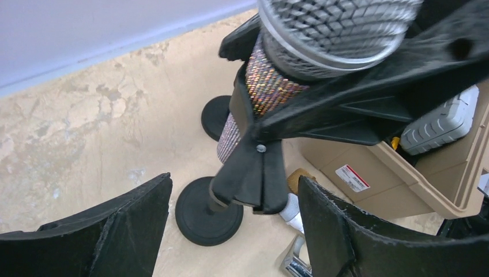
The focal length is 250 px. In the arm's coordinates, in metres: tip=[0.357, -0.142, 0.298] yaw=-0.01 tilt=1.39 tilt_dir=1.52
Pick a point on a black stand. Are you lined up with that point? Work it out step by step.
Black stand: at (253, 173)
Going straight down, the gripper lands at: (234, 181)
Gap right in the image ≈ 0.003 m
Gap up in the image ≈ -0.010 m (as if seen from straight overhead; perspective puts the point's pixel above the landing spot)
Image right, in the arm's axes = (cos(yaw), sin(yaw)) = (cos(-0.01), sin(-0.01)) = (1.000, -0.010)
Image up, in the arm's axes = (-sin(yaw), cos(yaw)) = (0.010, 1.000)
Move = gap right × image right + gap up × image up = 0.003 × (1.000, -0.010) + (-0.010) × (0.010, 1.000) = (0.003, -0.010) m
New position = tip + move = (0.357, -0.142) + (0.003, -0.010) = (0.360, -0.152) m
Length of the move = √(0.003² + (-0.010)²) = 0.010 m
Lined up (within 0.02 m)? 0.010 < 0.02, so yes
